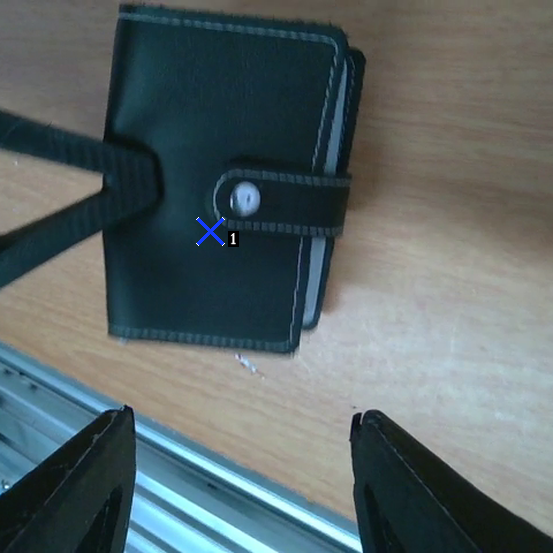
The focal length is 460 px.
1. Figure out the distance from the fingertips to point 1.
Roughly 6.7cm
